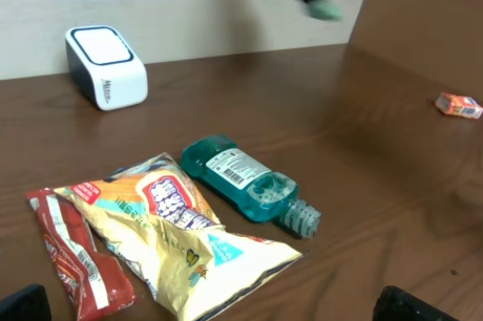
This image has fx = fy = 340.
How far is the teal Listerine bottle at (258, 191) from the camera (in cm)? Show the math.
Actual size ≈ 17.3 cm
Edge pixels: (189, 146), (315, 229)
Apparent size = √((315 - 189)² + (229 - 146)²) = 151 px
Distance = focal length × actual size / apparent size = 340 × 17.3 / 151 = 39.0 cm
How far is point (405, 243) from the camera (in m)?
0.39
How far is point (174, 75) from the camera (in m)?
0.67
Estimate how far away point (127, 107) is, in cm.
53.9
